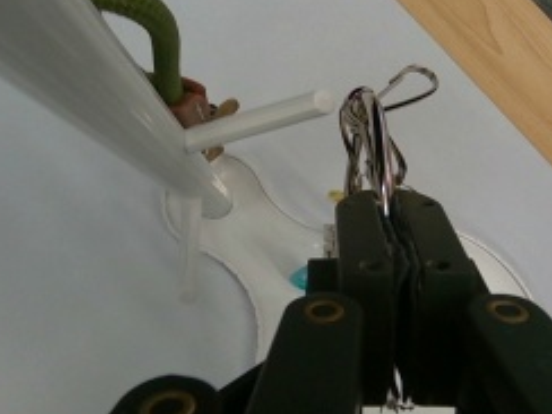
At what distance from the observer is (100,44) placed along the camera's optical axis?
0.092 m

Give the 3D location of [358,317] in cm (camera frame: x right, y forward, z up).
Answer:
(1.2, 7.1, -1.6)

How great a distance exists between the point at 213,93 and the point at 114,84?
0.207 meters

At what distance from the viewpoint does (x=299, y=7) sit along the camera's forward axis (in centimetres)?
31.0

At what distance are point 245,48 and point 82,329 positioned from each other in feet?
0.618

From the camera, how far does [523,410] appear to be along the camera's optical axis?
0.052 m

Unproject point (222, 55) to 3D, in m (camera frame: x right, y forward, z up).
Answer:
(-0.031, 0.307, 0.093)

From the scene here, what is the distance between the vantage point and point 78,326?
0.290 m

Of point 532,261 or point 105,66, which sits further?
point 532,261

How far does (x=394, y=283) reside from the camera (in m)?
0.082

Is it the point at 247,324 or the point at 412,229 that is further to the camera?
the point at 247,324

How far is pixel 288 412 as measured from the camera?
0.177 ft

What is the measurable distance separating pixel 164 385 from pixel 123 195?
0.249 meters

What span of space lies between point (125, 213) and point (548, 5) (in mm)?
1035

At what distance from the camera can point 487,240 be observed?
0.285 metres

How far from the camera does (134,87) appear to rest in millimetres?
110

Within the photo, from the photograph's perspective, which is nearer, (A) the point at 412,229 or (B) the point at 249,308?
(A) the point at 412,229
